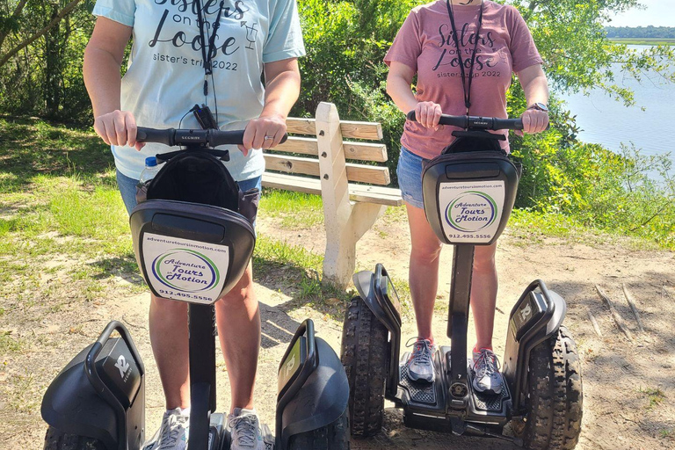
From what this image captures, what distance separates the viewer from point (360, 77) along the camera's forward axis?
23.0ft

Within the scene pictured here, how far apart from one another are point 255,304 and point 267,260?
240 centimetres

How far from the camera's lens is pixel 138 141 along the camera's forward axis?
158 cm

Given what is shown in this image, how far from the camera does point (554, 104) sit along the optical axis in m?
8.07

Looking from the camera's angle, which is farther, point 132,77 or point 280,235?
point 280,235

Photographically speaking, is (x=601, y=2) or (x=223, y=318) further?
(x=601, y=2)

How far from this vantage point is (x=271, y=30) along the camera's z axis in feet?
6.24

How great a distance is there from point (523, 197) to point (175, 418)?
591 centimetres

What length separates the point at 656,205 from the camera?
262 inches

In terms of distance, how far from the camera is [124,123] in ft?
5.03

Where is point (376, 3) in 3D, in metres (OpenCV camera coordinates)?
(0.47, -2.64, 7.07)

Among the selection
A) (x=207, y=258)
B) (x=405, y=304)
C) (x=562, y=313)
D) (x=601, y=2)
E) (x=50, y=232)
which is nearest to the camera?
(x=207, y=258)

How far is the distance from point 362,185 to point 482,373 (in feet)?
6.76

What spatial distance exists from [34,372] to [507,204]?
2.37 meters

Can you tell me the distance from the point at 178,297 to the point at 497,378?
4.65ft

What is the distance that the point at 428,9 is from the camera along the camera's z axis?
7.62 feet

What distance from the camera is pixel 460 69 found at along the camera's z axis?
7.26 ft

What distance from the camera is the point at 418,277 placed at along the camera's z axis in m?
2.51

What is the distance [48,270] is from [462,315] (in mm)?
3016

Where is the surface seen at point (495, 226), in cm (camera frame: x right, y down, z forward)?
(52, 0, 196)

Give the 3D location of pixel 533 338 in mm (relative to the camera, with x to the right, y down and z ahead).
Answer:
(731, 423, 2201)

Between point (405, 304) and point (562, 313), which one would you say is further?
point (405, 304)

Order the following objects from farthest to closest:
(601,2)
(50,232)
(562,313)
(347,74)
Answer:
1. (601,2)
2. (347,74)
3. (50,232)
4. (562,313)
